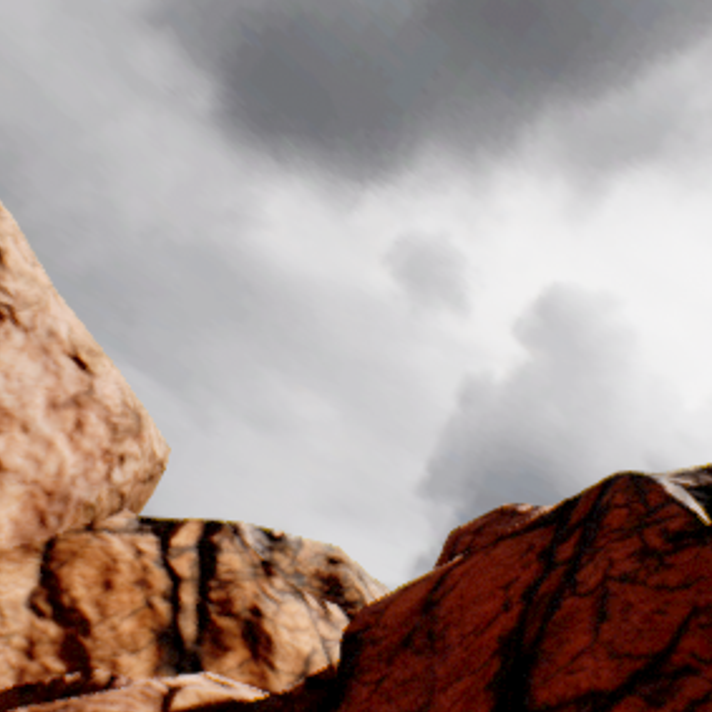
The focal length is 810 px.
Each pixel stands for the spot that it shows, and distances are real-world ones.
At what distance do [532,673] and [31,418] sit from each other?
33875 mm

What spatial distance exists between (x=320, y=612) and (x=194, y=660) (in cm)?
736

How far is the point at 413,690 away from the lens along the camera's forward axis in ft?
43.2

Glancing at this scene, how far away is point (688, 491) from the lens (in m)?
13.5

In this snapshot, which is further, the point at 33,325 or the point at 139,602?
the point at 33,325

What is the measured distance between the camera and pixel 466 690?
39.4 ft

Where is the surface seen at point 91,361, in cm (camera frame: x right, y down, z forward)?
(-1401, 3, 4311)

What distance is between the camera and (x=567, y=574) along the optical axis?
41.2ft

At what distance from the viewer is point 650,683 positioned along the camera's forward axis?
31.6 feet

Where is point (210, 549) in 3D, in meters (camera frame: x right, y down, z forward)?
(-7.20, 9.26, 41.43)

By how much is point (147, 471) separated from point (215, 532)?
227 inches

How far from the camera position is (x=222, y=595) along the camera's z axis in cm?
3905

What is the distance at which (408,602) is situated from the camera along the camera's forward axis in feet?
50.0

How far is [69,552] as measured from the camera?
1533 inches

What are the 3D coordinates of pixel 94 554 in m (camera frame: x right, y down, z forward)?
(-12.22, 8.99, 39.21)

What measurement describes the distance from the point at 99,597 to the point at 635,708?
31883mm

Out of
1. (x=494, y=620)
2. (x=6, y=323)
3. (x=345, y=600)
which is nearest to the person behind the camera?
(x=494, y=620)

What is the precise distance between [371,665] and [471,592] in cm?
209

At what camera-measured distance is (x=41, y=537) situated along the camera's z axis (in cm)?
3942

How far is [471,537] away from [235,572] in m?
23.8

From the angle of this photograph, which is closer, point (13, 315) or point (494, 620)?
point (494, 620)

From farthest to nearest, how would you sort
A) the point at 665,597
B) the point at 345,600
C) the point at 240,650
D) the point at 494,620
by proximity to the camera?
the point at 345,600, the point at 240,650, the point at 494,620, the point at 665,597
